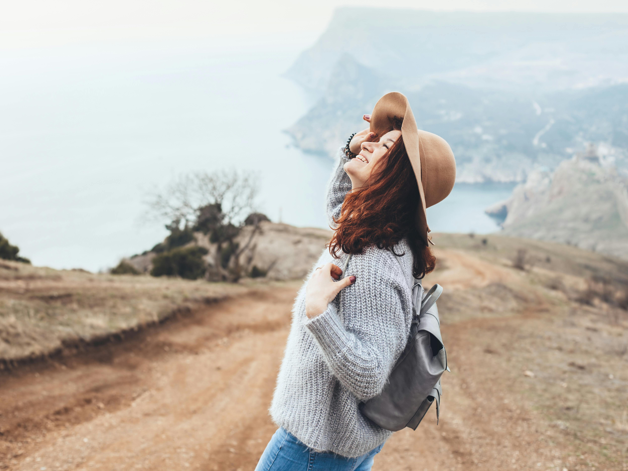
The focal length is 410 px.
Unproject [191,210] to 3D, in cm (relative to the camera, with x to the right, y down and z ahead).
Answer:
(-608, -126, 2020)

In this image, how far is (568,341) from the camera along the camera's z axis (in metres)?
13.2

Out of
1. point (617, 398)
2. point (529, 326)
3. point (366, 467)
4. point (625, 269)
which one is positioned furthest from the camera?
point (625, 269)

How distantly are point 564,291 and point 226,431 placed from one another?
72.5 ft

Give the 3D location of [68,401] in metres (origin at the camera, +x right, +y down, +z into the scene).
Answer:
(-4.12, 2.78, 6.78)

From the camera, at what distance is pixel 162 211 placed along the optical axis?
20279mm

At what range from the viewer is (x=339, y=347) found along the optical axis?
1545 mm

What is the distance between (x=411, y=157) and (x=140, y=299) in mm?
10915

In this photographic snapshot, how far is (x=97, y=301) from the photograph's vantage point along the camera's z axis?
1034 centimetres

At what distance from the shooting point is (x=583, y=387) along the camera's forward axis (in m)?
9.16

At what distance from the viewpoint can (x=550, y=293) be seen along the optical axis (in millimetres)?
21622

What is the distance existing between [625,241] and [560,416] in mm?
76267

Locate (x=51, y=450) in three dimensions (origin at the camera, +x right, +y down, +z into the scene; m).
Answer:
(-3.55, 2.90, 5.46)

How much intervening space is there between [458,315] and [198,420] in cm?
1136

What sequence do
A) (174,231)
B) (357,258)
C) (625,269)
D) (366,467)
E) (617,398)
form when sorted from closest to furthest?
(357,258) → (366,467) → (617,398) → (174,231) → (625,269)

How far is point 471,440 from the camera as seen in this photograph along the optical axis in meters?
6.93

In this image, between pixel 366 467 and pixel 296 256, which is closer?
pixel 366 467

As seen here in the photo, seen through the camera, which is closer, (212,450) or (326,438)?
(326,438)

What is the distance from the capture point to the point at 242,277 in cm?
2108

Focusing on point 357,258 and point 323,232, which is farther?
point 323,232

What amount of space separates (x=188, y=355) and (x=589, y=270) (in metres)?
37.6

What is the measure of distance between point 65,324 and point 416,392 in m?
9.23

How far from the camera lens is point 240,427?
263 inches
